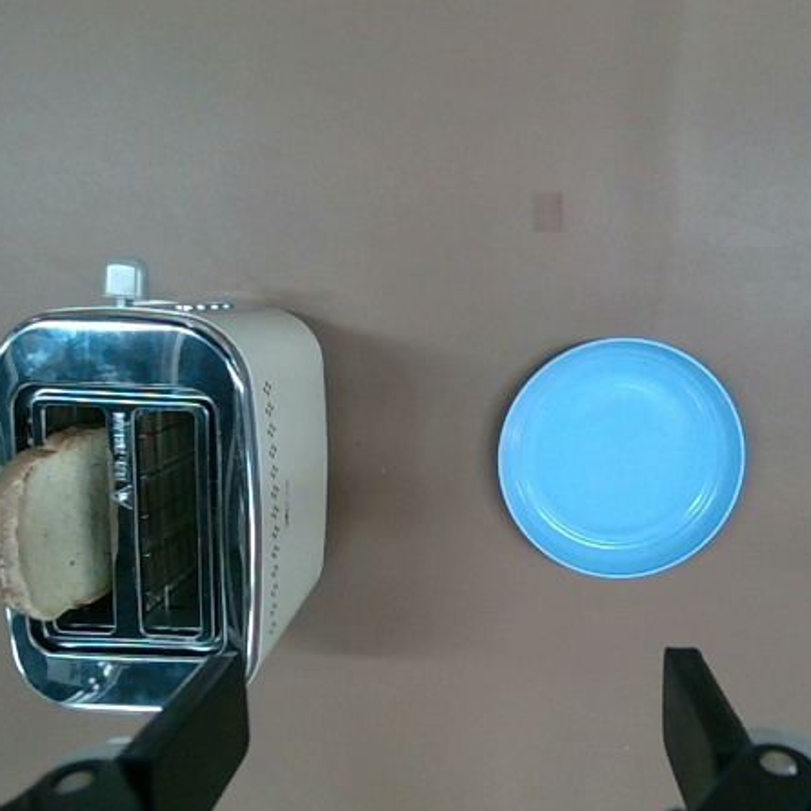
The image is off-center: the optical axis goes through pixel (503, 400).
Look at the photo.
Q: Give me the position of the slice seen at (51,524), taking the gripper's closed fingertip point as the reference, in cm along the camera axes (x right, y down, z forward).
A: (-24.2, 0.7, 22.5)
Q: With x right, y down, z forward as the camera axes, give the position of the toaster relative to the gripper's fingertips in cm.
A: (-16.0, -6.7, 23.4)
